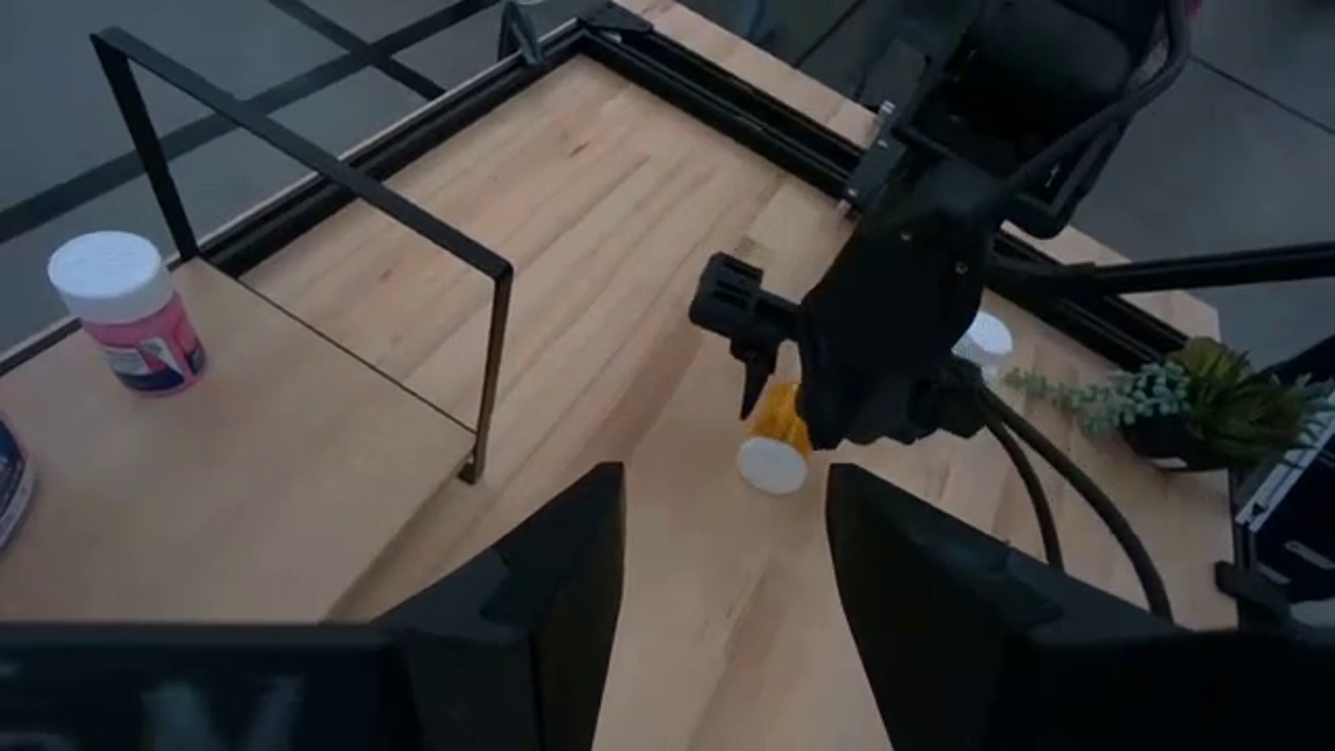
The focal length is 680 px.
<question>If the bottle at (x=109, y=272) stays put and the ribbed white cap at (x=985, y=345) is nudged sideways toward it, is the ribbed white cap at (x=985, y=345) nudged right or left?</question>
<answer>left</answer>
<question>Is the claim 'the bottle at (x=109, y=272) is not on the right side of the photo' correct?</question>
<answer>yes</answer>
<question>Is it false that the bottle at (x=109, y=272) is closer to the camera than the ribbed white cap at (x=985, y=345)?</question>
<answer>no</answer>
